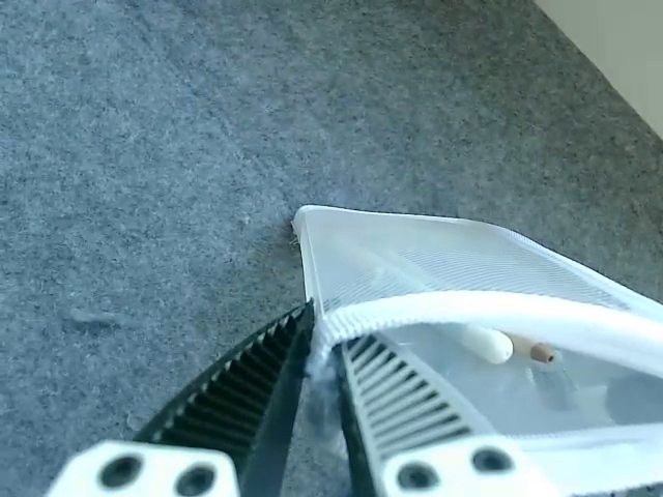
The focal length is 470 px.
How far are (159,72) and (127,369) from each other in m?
0.21

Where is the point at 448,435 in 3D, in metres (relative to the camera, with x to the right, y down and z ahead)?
(0.020, 0.033, 0.082)

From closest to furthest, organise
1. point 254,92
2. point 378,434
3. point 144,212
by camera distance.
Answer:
point 378,434 < point 144,212 < point 254,92

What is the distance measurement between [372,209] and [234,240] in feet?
0.33

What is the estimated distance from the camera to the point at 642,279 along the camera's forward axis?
0.37 meters

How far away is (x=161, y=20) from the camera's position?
14.02 inches

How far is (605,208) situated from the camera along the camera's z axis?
38.6cm

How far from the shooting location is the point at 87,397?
264 millimetres

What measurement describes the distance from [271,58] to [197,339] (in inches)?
8.73

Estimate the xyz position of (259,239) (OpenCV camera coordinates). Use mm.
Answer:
(-49, -5, 315)

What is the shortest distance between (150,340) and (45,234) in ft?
0.31

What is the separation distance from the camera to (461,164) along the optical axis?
0.37 m

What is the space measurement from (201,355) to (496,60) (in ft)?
1.13

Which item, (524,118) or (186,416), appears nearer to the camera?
(186,416)

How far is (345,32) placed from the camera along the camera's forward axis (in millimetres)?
387

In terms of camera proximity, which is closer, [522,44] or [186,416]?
[186,416]

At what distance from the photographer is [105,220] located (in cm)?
29.9

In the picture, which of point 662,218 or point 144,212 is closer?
point 144,212

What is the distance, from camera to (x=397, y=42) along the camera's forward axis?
39.3 centimetres

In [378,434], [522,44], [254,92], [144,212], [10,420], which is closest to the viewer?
[378,434]

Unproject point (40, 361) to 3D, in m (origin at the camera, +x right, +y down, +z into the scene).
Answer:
(-0.164, 0.065, 0.264)

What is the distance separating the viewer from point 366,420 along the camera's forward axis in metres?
0.09

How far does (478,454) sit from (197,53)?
0.35 meters
